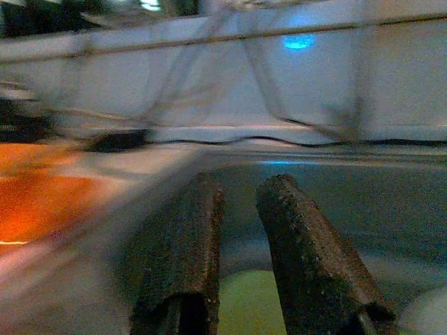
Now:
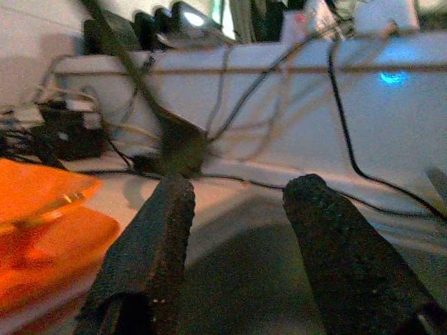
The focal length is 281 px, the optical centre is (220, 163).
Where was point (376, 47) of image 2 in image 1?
[284, 15]
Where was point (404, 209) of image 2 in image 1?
[322, 140]
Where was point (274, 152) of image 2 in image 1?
[214, 114]
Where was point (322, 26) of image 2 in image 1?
[239, 0]
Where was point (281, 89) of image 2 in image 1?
[212, 57]
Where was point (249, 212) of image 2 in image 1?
[203, 165]
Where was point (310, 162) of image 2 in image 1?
[246, 117]
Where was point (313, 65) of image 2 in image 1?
[236, 34]
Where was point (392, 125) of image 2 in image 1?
[304, 78]
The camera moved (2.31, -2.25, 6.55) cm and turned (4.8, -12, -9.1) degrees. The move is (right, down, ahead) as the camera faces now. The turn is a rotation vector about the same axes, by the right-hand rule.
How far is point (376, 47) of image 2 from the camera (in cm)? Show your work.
In image 1: (284, 15)
Lens distortion: small
With the camera's turn undone = (284, 15) rotated by (-4.8, 12, 9.1) degrees = (368, 50)
Disparity in x = 368 − 376 = -8 px, too small to triangulate
Depth by eye ≈ 35.7 cm
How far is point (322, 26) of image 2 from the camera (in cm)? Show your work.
In image 1: (239, 0)
Lens distortion: small
With the camera's turn undone = (239, 0) rotated by (-4.8, 12, 9.1) degrees = (322, 33)
Disparity in y = 33 − 26 = 7 px, too small to triangulate
Depth by eye ≈ 41.0 cm
